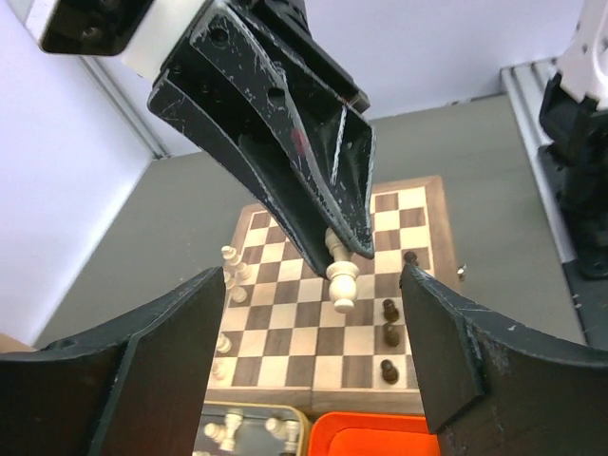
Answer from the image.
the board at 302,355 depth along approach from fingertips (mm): 61
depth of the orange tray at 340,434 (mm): 333
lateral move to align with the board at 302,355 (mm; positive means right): -8
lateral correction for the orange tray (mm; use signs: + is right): 28
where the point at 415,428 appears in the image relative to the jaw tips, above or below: below
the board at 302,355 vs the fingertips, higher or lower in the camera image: lower
